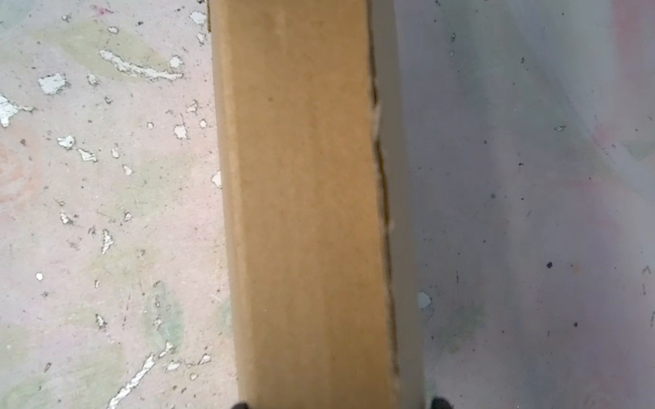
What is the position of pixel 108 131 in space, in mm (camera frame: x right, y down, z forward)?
(-111, -35, 217)

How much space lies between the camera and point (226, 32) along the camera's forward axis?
0.09m

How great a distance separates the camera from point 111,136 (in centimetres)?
21.7

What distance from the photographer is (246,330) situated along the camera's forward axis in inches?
3.59

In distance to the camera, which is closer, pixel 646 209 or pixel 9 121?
pixel 9 121

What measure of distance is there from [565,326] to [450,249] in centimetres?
9.2

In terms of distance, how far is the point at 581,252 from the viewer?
0.27 metres

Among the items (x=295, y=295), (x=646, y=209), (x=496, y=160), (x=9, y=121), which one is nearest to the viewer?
(x=295, y=295)

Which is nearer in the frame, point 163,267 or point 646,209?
point 163,267

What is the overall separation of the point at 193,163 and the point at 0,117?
0.09 m

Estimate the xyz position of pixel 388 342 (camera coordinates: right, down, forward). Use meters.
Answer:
(0.013, 0.026, 0.088)

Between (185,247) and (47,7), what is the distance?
13.2cm

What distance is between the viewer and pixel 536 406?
26.9 cm

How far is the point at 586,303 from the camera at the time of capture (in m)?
0.28

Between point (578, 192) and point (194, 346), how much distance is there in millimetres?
249

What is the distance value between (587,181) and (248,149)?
262mm

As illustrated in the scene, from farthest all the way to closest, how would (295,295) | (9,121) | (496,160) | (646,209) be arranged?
(646,209), (496,160), (9,121), (295,295)

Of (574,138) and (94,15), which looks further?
(574,138)

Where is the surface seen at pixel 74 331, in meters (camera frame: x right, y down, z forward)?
(-0.126, 0.058, 0.216)

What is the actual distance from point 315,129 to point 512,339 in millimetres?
231

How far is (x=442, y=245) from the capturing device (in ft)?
0.83

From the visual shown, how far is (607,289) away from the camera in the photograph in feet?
0.91

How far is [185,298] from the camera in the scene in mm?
226
